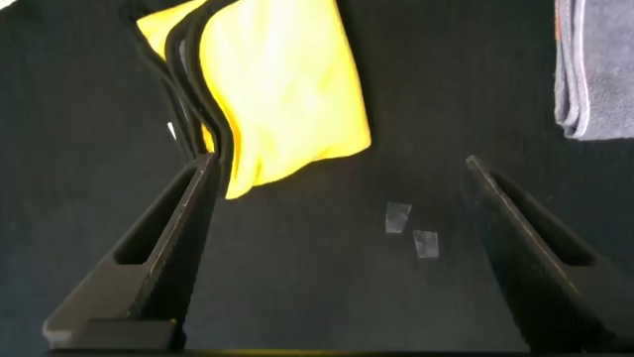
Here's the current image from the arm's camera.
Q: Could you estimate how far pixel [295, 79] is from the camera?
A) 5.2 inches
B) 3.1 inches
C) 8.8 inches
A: C)
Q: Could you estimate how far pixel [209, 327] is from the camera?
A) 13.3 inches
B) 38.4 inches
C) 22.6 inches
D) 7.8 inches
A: A)
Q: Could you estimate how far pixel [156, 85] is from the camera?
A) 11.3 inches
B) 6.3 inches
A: A)
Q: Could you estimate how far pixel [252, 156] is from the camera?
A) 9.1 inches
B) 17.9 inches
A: A)
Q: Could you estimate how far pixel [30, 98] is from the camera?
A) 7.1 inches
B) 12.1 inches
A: B)
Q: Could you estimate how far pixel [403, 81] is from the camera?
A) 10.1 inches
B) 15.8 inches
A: A)
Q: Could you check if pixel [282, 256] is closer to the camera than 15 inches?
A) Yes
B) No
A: A)
